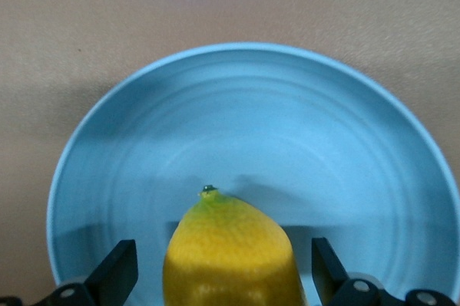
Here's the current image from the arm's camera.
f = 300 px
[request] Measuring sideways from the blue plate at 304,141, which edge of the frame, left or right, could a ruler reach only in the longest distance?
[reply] left
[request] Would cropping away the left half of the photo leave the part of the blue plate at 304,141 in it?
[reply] yes
